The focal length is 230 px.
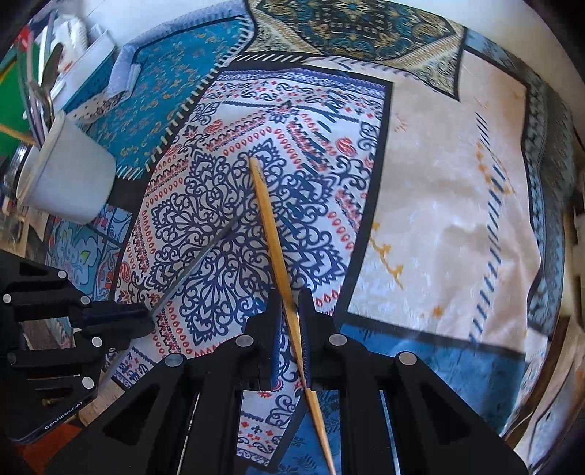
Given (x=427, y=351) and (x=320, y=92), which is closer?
(x=427, y=351)

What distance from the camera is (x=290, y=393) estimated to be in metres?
0.116

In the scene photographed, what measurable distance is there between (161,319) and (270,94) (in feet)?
0.657

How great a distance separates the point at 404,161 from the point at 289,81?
121 millimetres

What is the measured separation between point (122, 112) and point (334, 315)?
0.336 meters

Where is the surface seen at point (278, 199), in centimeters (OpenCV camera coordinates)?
(-0.5, -2.7, 14.2)

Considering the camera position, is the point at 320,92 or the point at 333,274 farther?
the point at 320,92

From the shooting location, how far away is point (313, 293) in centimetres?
12.7

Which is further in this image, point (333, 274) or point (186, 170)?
point (186, 170)

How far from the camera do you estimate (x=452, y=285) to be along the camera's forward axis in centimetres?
11.4

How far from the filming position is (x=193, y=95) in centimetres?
18.1

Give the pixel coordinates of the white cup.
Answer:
(70, 182)

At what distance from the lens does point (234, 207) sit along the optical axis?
146mm

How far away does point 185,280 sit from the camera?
0.141 m

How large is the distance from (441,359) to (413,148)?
0.149 metres

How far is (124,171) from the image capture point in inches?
6.83

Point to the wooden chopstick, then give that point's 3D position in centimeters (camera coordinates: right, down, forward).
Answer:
(272, 233), at (-0.8, -0.5, 13.3)

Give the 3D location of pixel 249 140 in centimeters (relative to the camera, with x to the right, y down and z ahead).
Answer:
(-2.7, -7.5, 15.5)

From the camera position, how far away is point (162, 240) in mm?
150
